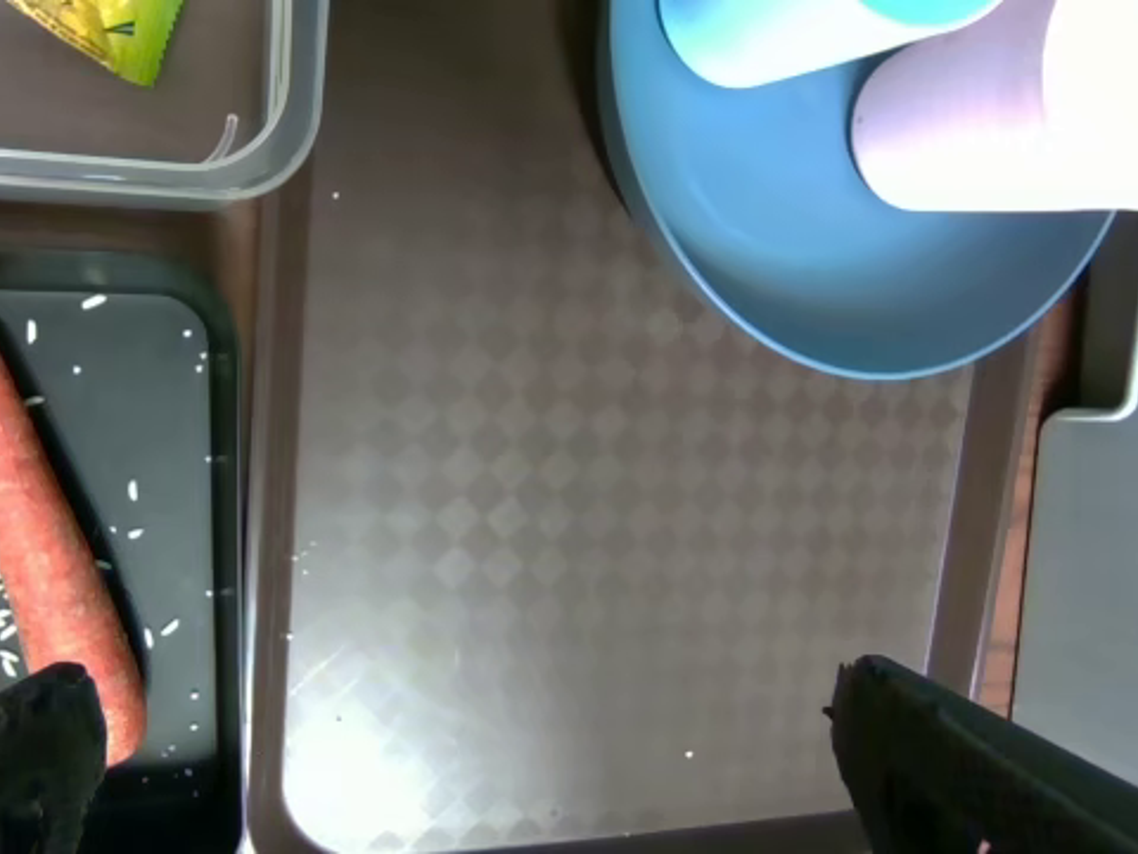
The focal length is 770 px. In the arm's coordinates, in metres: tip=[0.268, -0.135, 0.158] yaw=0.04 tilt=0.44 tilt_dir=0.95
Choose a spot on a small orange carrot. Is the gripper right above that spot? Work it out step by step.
Small orange carrot: at (41, 570)
Going straight down, the gripper lands at: (319, 473)
Error right in the picture ≈ -0.080 m
Error up in the picture ≈ -0.022 m
Picture right, in the arm's axes = (cos(yaw), sin(yaw)) = (cos(0.04), sin(0.04)) = (0.999, 0.040)
Picture up, in the arm's axes = (-sin(yaw), cos(yaw)) = (-0.040, 0.999)
Move = error right × picture right + error up × picture up = -0.080 × (0.999, 0.040) + (-0.022) × (-0.040, 0.999) = (-0.079, -0.025) m
Target = tip + move = (0.268, -0.135) + (-0.079, -0.025) = (0.189, -0.160) m
Length of the move = √((-0.079)² + (-0.025)²) = 0.083 m
Lined up (within 0.02 m)? 0.083 ≥ 0.02, so no
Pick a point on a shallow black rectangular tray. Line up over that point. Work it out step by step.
Shallow black rectangular tray: at (219, 473)
Going straight down, the gripper lands at: (319, 473)
Error right in the picture ≈ -0.031 m
Error up in the picture ≈ 0.001 m
Picture right, in the arm's axes = (cos(yaw), sin(yaw)) = (cos(0.04), sin(0.04)) = (0.999, 0.040)
Picture up, in the arm's axes = (-sin(yaw), cos(yaw)) = (-0.040, 0.999)
Move = error right × picture right + error up × picture up = -0.031 × (0.999, 0.040) + 0.001 × (-0.040, 0.999) = (-0.031, 0.000) m
Target = tip + move = (0.268, -0.135) + (-0.031, 0.000) = (0.237, -0.135) m
Length of the move = √((-0.031)² + 0.000²) = 0.031 m
Lined up to begin with (within 0.02 m)? 0.031 ≥ 0.02, so no
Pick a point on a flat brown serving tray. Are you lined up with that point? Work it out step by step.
Flat brown serving tray: at (619, 546)
Going straight down, the gripper lands at: (319, 473)
Error right in the picture ≈ 0.109 m
Error up in the picture ≈ -0.031 m
Picture right, in the arm's axes = (cos(yaw), sin(yaw)) = (cos(0.04), sin(0.04)) = (0.999, 0.040)
Picture up, in the arm's axes = (-sin(yaw), cos(yaw)) = (-0.040, 0.999)
Move = error right × picture right + error up × picture up = 0.109 × (0.999, 0.040) + (-0.031) × (-0.040, 0.999) = (0.110, -0.027) m
Target = tip + move = (0.268, -0.135) + (0.110, -0.027) = (0.378, -0.162) m
Length of the move = √(0.110² + (-0.027)²) = 0.113 m
Lined up (within 0.02 m)? 0.113 ≥ 0.02, so no
